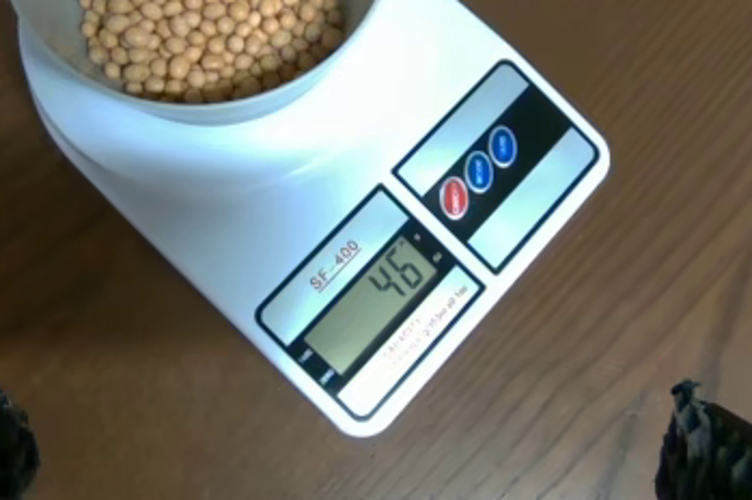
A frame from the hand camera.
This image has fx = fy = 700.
Q: Where is the display located at <393, 281> left-right relative to the gripper fingers, and how far?
A: Right by 15 mm.
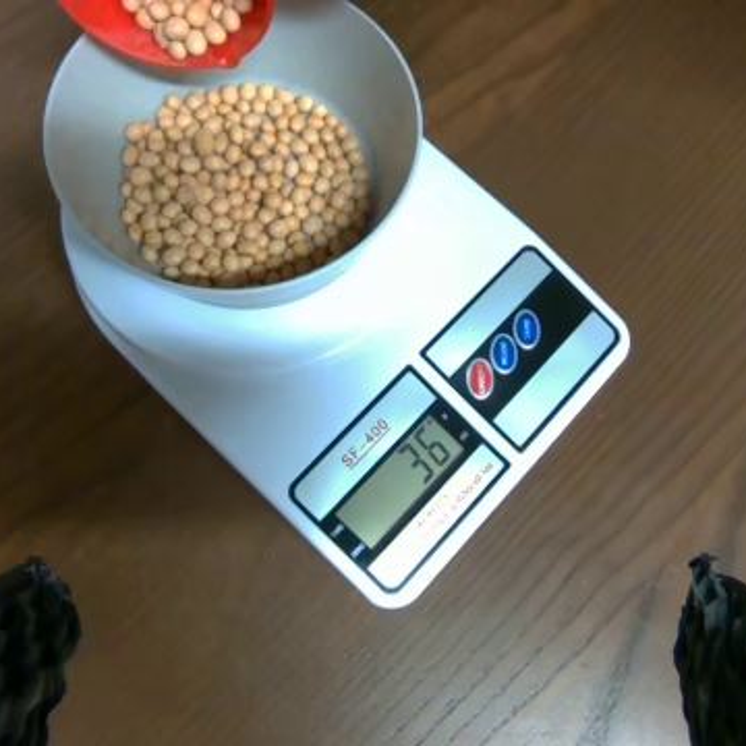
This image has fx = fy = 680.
Q: Where is the bowl located at <328, 54> left-right relative to the gripper fingers, and how far?
A: Left by 20 mm.
